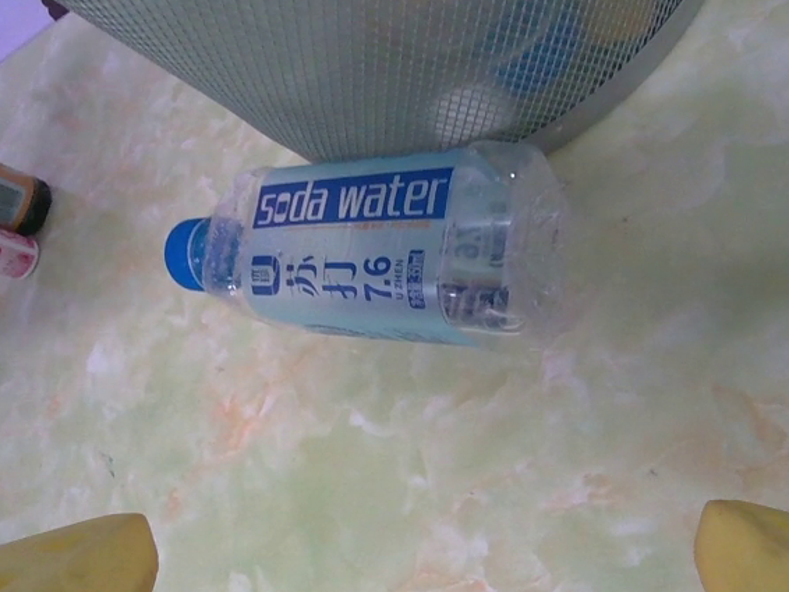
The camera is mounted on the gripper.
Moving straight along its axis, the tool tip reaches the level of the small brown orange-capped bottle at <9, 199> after 28.1 centimetres.
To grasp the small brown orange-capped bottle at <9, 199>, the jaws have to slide left.
